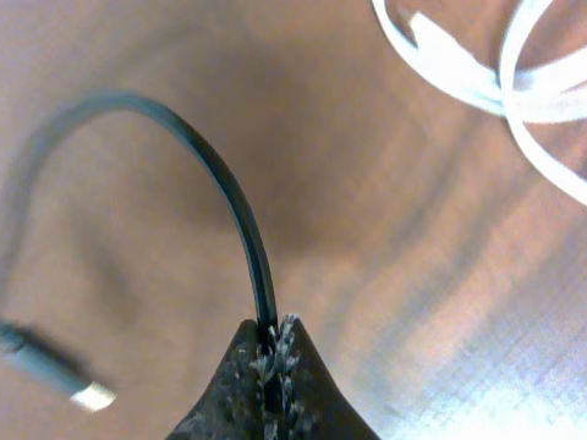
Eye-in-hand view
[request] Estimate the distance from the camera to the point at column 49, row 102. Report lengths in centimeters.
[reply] 18.2 centimetres
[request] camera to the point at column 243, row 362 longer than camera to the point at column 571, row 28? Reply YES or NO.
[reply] NO
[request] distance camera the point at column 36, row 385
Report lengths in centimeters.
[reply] 18.1 centimetres
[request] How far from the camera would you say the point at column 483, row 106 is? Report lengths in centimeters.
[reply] 14.8 centimetres
